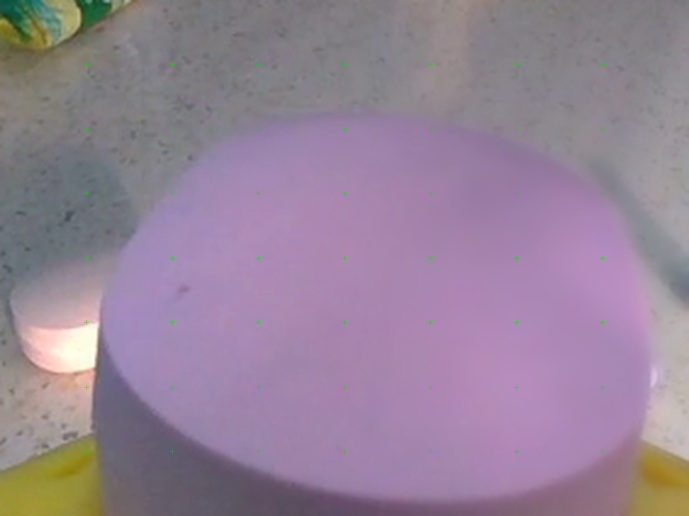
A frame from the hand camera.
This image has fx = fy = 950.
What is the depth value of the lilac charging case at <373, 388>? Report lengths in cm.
5.9 centimeters.
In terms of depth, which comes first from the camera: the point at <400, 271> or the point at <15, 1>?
The point at <400, 271>.
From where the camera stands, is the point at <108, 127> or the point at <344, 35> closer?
The point at <108, 127>.
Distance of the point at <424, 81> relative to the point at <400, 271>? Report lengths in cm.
44.9 centimeters.
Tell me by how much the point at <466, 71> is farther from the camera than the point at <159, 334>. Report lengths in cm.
45.2 centimeters.
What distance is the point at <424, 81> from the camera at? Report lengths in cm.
50.3 centimeters.
